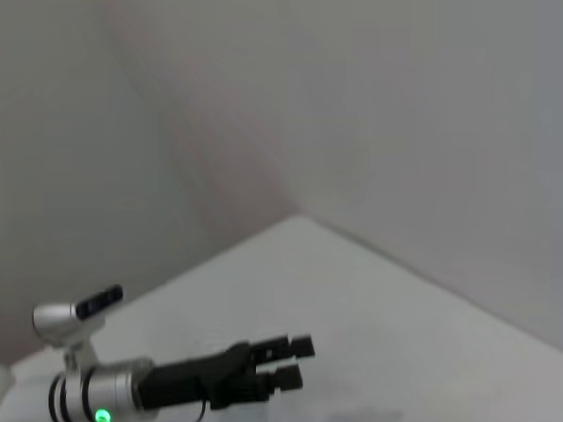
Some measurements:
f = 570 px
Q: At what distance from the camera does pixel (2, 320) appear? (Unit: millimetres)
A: About 1240 millimetres.
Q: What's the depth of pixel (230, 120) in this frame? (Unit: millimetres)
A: It's about 1045 millimetres away.
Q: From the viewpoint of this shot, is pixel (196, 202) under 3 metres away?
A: yep
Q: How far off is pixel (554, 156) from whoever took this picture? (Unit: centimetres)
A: The depth is 43.3 centimetres.
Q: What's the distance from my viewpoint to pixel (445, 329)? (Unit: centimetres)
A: I'd say 65.4 centimetres.
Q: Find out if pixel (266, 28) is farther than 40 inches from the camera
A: nope
